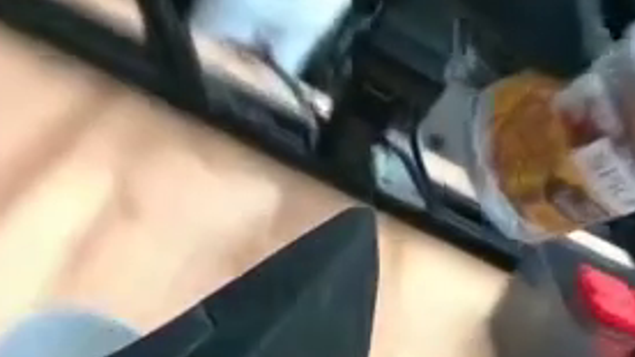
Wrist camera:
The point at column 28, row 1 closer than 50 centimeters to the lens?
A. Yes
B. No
B.

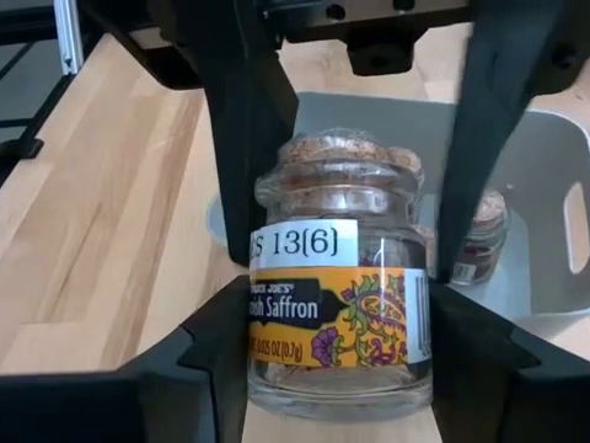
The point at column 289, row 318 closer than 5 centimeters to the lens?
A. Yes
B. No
B.

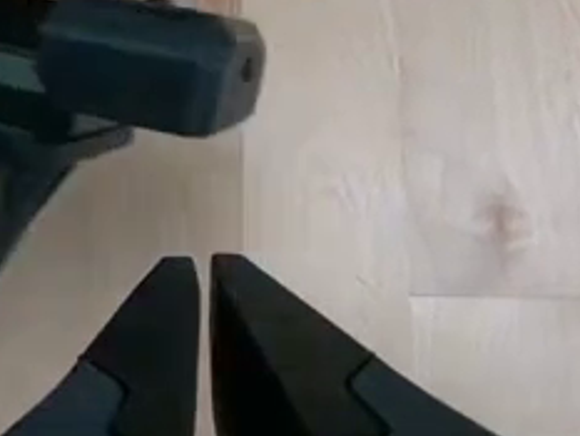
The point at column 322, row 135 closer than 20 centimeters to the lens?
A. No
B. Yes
A.

